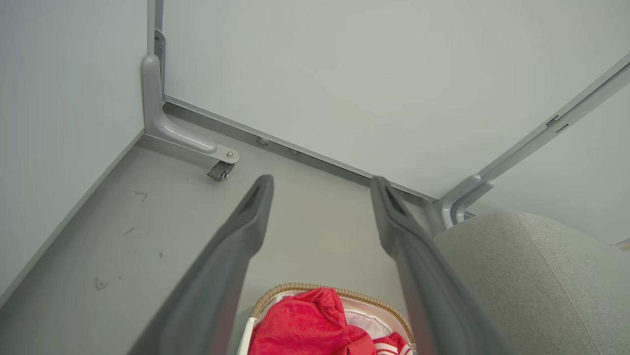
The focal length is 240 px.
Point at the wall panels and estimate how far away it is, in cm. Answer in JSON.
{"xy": [344, 74], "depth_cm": 56.0}
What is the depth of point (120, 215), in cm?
46.4
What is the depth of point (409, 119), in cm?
64.3
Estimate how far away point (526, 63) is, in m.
0.528
